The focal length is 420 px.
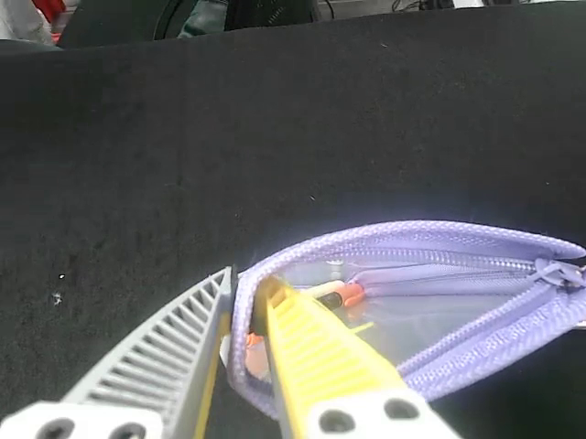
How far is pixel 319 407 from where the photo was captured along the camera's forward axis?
0.075 m

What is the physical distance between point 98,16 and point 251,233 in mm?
381

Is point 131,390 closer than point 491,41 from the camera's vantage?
Yes

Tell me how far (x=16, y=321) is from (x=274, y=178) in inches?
8.49

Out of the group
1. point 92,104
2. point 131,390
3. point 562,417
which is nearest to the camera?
point 131,390

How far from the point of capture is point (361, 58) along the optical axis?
1.148ft

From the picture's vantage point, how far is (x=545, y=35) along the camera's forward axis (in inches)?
13.36

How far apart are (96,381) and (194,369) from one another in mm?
19

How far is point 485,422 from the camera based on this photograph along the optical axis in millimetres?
261

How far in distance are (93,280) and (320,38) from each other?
0.879 feet

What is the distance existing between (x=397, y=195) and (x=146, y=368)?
0.837 ft

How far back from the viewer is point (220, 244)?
1.018ft

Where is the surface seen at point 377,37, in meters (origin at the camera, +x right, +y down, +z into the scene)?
(0.080, -0.149, 0.354)

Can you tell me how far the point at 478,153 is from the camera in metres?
0.316

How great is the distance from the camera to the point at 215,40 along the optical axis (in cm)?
36.8

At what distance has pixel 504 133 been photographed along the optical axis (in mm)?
318

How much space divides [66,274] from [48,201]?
6.4cm

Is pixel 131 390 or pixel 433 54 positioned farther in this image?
pixel 433 54

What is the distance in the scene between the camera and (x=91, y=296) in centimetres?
30.4

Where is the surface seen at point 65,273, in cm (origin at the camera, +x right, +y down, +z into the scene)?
(-16.2, 4.4, 31.1)

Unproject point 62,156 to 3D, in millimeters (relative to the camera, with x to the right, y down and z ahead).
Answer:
(-182, -47, 345)

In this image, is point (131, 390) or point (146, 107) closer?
point (131, 390)

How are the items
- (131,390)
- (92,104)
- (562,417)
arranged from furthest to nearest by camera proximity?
1. (92,104)
2. (562,417)
3. (131,390)
